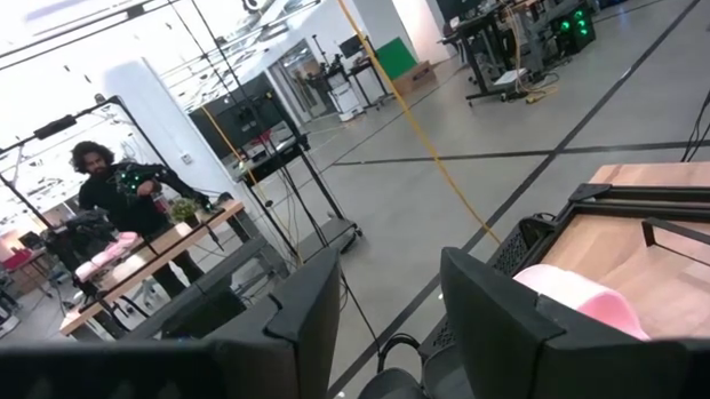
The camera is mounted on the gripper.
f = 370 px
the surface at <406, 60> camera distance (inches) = 239.8
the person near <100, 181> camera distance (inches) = 99.7
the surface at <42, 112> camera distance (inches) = 112.8
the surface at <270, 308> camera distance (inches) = 2.7
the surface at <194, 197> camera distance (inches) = 105.8
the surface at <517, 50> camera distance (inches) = 164.0
